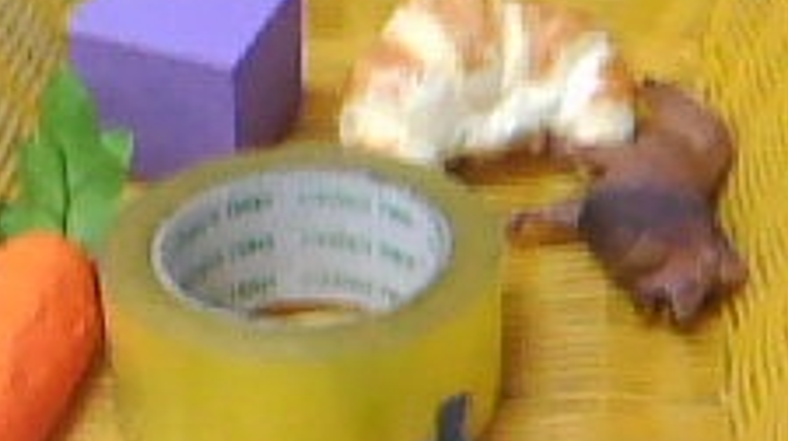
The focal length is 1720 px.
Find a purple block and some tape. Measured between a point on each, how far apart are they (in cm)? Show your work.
Purple block: pixel (194, 29), depth ≈ 54.7 cm
Tape: pixel (302, 292), depth ≈ 52.0 cm
Gap in the image plane ≈ 8.8 cm
Depth gap = 54.7 - 52.0 = 2.7 cm
Straight-line distance = sqrt(gap in the image plane^2 + depth gap^2) = sqrt(8.8^2 + 2.7^2) = 9.2 cm
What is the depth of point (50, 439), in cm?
47.0
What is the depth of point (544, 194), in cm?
57.4
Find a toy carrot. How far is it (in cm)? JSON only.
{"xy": [22, 344], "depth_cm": 46.1}
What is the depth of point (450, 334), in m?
0.438
